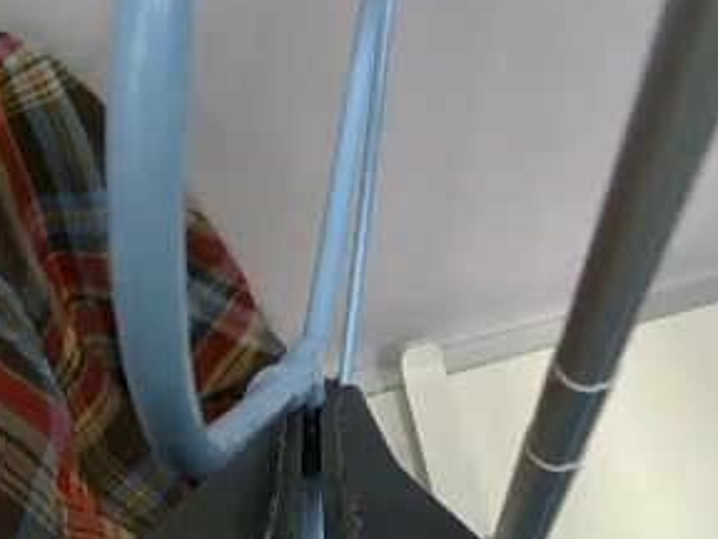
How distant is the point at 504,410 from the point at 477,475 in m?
0.056

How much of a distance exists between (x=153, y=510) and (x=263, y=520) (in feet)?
1.314

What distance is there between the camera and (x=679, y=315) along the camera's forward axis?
0.721 metres

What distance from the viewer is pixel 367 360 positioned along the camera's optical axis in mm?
677

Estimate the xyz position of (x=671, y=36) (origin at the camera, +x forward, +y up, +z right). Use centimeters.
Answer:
(19.8, 4.7, 6.3)

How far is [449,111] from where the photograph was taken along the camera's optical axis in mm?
508

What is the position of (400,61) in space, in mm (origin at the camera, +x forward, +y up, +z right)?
(468, 99, 19)

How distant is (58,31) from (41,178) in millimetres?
61

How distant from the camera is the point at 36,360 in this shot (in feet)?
1.056

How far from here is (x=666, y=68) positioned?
0.669 feet

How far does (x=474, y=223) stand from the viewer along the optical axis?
59.6cm

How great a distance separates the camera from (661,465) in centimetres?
64.6

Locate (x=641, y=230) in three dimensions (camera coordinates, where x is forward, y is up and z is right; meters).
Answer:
(0.245, 0.010, 0.071)

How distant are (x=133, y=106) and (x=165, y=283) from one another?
1.5cm

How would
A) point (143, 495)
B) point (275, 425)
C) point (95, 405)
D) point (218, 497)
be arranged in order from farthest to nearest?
point (143, 495) → point (95, 405) → point (275, 425) → point (218, 497)

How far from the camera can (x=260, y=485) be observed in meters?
0.100

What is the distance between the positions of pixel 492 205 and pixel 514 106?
8.3cm

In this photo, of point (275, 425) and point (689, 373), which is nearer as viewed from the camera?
point (275, 425)

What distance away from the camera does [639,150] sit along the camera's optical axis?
22.5 cm

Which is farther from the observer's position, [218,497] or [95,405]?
[95,405]

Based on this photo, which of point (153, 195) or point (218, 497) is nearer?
point (153, 195)

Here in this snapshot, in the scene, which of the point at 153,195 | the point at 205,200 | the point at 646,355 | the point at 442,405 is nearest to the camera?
the point at 153,195
